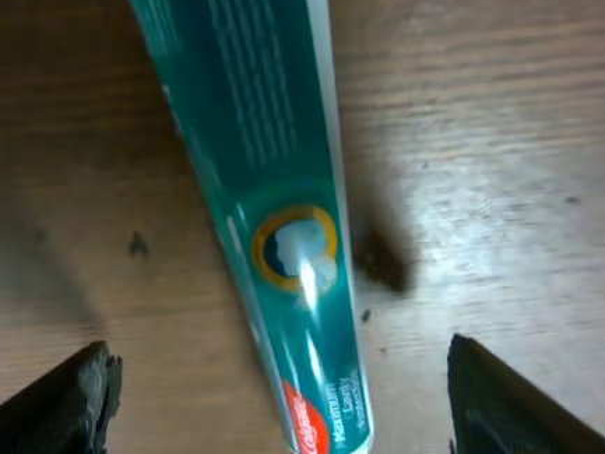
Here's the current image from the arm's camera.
Quick one: gripper-relative move to the teal toothpaste tube seen at (267, 173), all three components, in inches?
0.0 in to the right, 1.8 in up, 0.2 in back

